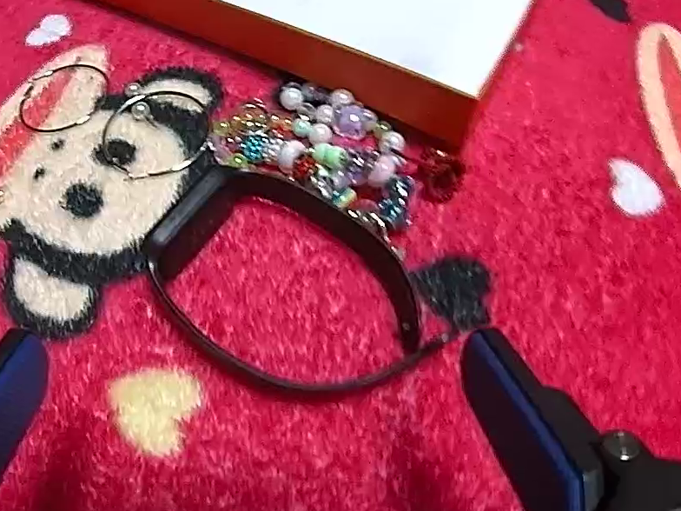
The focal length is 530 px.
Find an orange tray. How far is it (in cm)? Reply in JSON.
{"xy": [260, 23], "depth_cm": 23.1}
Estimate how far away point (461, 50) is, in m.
0.252
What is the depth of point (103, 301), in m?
0.185
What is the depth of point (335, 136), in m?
0.224
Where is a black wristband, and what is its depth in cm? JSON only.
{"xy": [285, 279], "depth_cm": 18.6}
